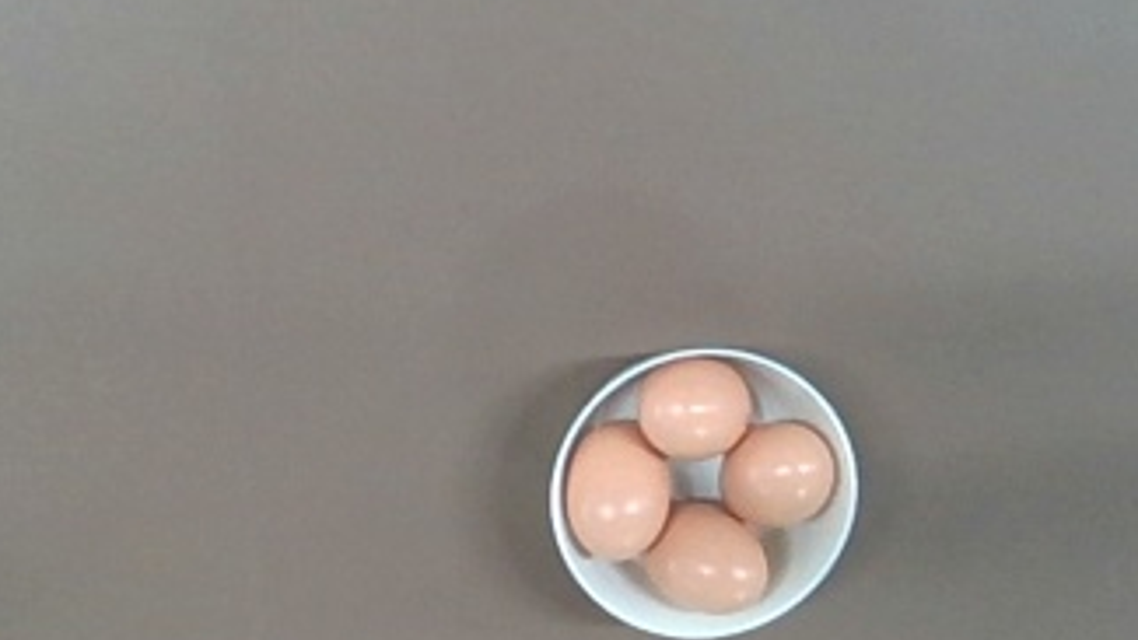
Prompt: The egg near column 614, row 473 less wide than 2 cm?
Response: No

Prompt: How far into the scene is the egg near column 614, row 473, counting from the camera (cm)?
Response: 52.1 cm

